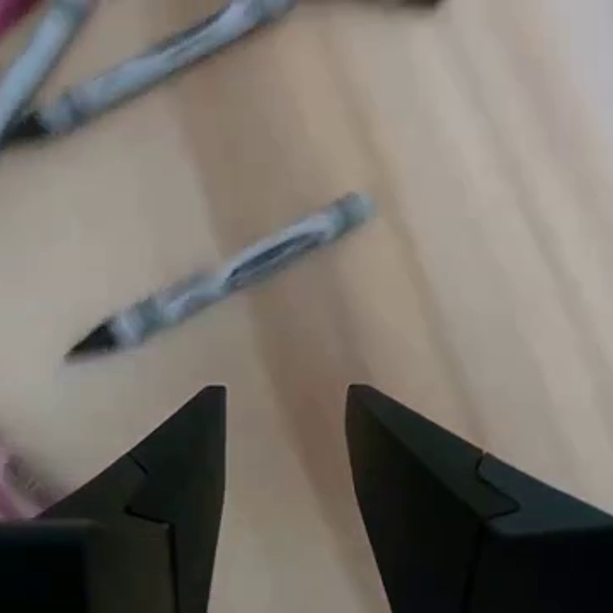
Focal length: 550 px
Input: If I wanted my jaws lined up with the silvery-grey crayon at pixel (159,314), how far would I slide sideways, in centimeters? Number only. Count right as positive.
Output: -3.3
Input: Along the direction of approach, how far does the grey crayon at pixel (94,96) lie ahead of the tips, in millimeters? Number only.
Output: 69
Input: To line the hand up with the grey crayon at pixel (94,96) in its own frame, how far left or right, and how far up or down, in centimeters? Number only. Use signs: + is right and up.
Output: (-5.1, 5.8)
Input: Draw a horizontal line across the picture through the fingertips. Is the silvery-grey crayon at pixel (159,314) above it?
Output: yes
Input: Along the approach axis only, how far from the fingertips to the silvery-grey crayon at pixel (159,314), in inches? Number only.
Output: 1.8
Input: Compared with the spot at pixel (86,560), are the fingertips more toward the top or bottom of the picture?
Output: top
